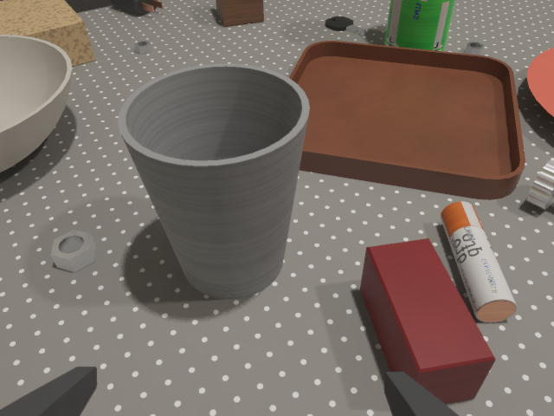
Align with the block near (424, 321): left or right? Format: JSON
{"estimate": "right"}
side-to-side offset of the key near (344, 25) from fingertips
Measure in metres. Format: JSON Count right as positive.
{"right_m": 0.077}
Left/right offset of the tray near (411, 118) with respect to the end effector, in metres? Format: JSON Count right as positive.
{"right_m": 0.109}
Straight-line distance, gripper fingertips to the nut near (143, 47), in metres? Format: JSON
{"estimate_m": 0.363}
The nut near (71, 244) sits on which side of the fingers, left or right? Format: JSON
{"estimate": "left"}
